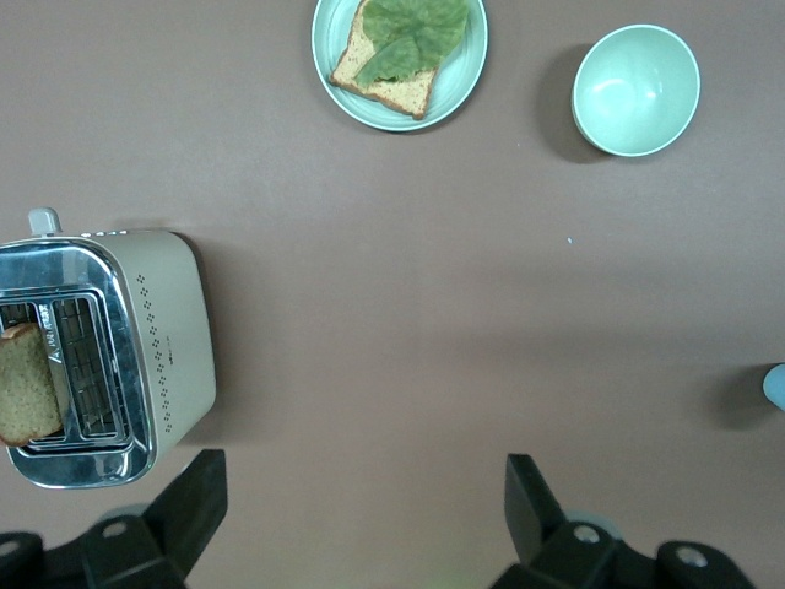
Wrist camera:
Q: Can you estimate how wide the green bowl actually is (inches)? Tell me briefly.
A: That'd be about 5.2 inches.
